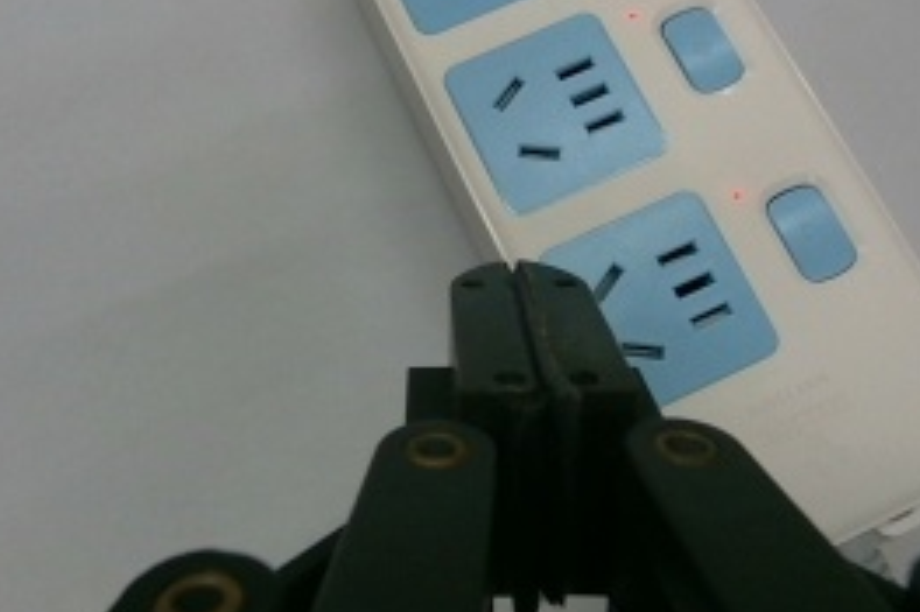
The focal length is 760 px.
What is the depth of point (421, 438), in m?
0.074
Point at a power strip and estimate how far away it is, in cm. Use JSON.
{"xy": [638, 148], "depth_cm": 14.6}
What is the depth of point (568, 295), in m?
0.103
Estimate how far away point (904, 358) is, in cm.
13.4
